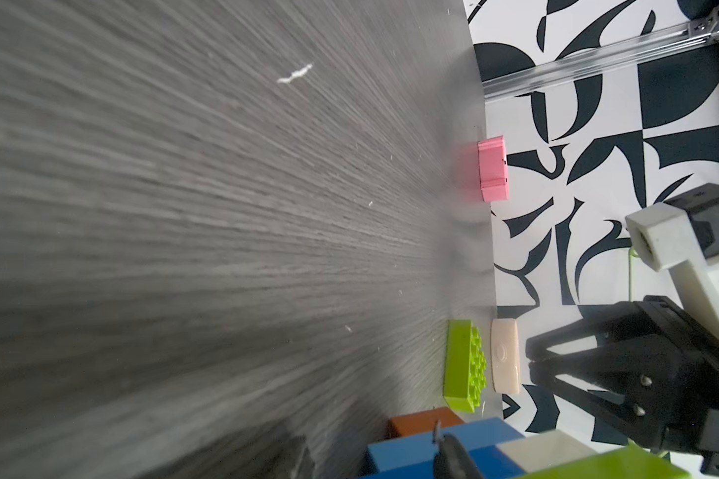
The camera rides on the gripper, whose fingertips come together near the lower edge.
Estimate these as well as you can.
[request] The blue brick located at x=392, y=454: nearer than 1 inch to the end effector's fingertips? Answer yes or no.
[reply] No.
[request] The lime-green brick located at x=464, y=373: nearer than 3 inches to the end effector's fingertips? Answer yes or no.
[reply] No.
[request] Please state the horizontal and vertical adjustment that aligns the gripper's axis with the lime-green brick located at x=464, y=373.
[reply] Right 2.9 inches, down 3.6 inches.
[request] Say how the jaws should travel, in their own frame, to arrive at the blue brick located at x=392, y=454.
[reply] Right 0.4 inches, down 1.2 inches, forward 0.9 inches.
